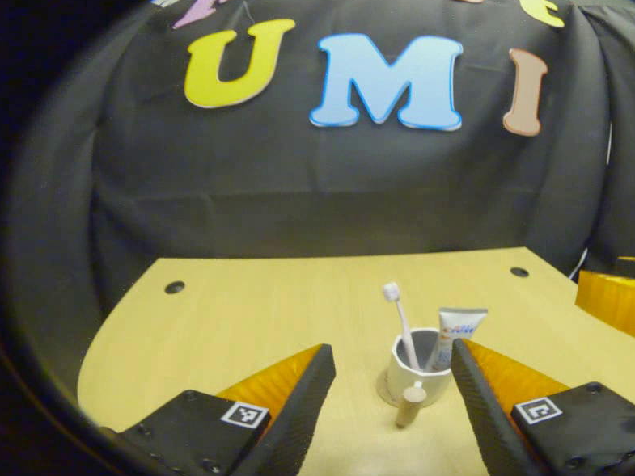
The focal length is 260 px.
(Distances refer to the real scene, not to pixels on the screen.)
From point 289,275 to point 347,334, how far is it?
230 mm

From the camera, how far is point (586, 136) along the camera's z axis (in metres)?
0.36

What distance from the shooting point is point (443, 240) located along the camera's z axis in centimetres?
65.3

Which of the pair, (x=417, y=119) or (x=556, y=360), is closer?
(x=556, y=360)

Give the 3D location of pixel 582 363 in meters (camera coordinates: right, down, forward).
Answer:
(0.424, 0.255, 0.208)

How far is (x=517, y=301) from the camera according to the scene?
39.6 centimetres

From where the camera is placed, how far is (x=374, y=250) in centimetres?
67.8

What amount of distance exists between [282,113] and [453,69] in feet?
1.30

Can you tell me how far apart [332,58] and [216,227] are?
0.53m

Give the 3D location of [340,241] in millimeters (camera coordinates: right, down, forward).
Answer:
(60, 9, 666)

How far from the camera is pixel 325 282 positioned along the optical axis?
551mm

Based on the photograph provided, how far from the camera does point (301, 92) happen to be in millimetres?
477

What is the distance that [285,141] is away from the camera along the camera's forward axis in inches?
21.27

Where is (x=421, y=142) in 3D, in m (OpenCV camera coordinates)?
(0.223, -0.251, 0.517)

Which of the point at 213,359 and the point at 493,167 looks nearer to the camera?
the point at 213,359

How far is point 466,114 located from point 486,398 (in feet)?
2.06

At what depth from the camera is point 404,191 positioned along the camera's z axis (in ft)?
1.92

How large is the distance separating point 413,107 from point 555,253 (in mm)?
658

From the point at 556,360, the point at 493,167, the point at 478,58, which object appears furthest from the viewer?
the point at 493,167

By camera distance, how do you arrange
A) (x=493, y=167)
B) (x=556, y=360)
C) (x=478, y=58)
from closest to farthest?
1. (x=556, y=360)
2. (x=478, y=58)
3. (x=493, y=167)

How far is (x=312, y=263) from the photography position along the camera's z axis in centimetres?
63.6

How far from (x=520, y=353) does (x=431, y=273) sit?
301 mm

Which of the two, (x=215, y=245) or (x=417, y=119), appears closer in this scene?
(x=417, y=119)
